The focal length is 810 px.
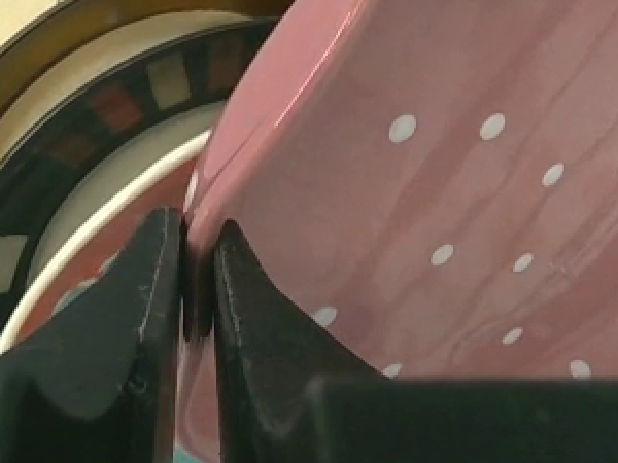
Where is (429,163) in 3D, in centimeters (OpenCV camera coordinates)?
(2.6, -1.5, 18.1)

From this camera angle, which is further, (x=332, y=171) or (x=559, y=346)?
(x=559, y=346)

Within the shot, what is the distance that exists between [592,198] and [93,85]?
0.14 meters

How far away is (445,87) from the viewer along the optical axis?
172mm

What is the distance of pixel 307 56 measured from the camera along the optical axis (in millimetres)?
127

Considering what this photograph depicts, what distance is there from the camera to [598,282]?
24.5 centimetres

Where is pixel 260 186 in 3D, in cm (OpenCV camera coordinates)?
(-0.9, -0.8, 14.8)

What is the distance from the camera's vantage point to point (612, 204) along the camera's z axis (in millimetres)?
230

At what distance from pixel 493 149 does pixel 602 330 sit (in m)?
0.09

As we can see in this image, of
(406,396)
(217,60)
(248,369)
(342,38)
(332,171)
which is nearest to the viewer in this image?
(406,396)

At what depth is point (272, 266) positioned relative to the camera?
0.16 m

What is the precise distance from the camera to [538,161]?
0.20 m

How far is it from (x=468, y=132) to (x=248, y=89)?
69 mm

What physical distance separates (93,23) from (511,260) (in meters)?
0.15

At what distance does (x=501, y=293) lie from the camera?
0.724 feet

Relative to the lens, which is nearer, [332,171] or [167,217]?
[167,217]

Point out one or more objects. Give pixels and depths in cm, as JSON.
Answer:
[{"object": "dark-rimmed plate", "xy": [75, 173], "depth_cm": 25.3}, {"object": "pink plate", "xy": [569, 87], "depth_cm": 19.7}]

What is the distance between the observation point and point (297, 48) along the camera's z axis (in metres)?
0.13
